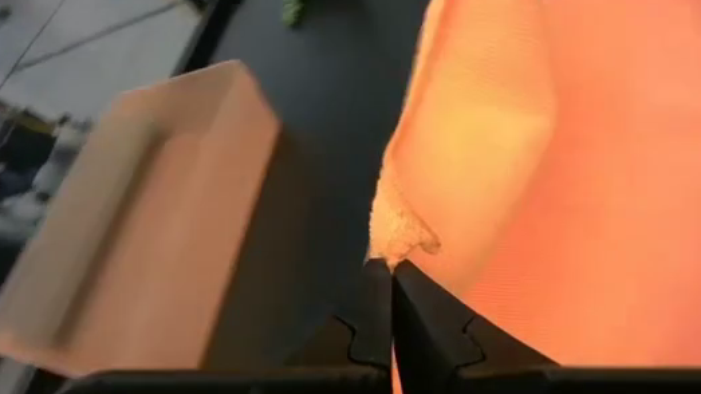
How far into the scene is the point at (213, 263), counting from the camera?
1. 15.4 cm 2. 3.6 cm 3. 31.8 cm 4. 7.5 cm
3. 31.8 cm
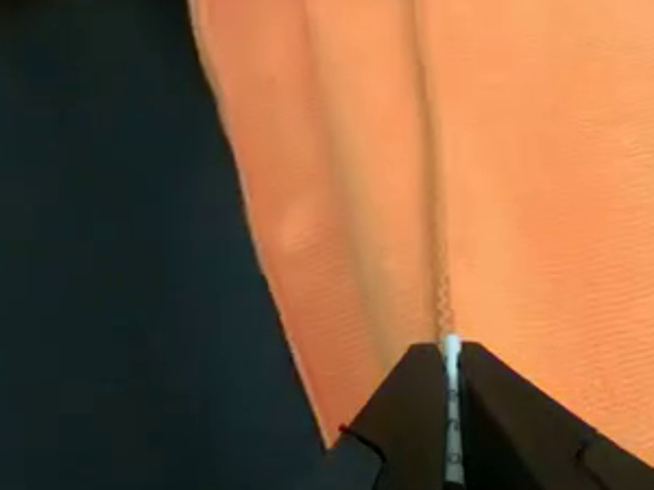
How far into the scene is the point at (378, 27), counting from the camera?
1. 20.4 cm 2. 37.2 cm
1. 20.4 cm
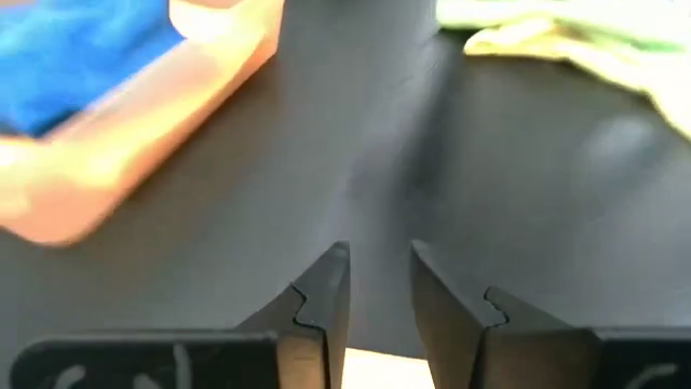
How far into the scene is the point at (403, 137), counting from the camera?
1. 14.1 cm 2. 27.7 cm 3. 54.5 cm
2. 27.7 cm
